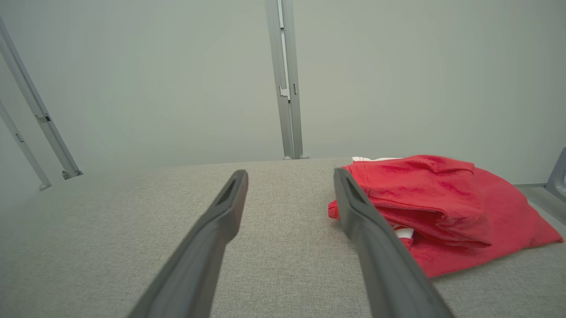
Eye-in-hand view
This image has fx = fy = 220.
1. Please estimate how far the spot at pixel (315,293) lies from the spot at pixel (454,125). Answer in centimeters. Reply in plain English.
Measured in 3D, the distance from the spot at pixel (315,293) to the spot at pixel (454,125) is 78.2 centimeters.
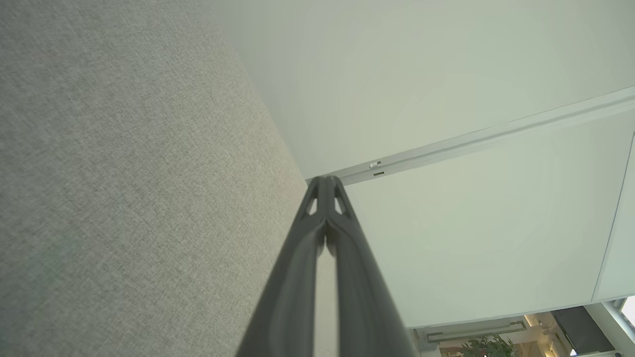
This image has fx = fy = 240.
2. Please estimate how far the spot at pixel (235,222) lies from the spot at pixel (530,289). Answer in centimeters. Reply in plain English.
Measured in 3D, the distance from the spot at pixel (235,222) to the spot at pixel (530,289) is 139.3 centimeters.
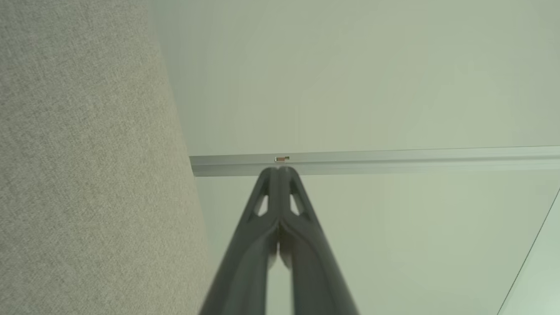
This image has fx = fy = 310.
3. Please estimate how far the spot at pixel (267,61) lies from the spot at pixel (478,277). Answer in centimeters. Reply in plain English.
Measured in 3D, the distance from the spot at pixel (267,61) to the spot at pixel (478,277) is 95.1 centimeters.
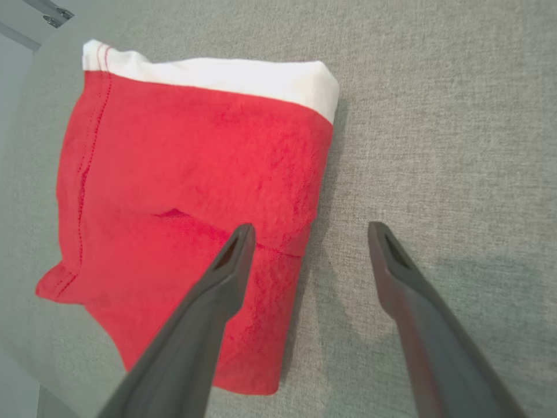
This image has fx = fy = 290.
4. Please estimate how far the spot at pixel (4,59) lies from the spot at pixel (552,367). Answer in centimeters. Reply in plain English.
Measured in 3D, the distance from the spot at pixel (4,59) to the spot at pixel (552,367) is 116.8 centimeters.
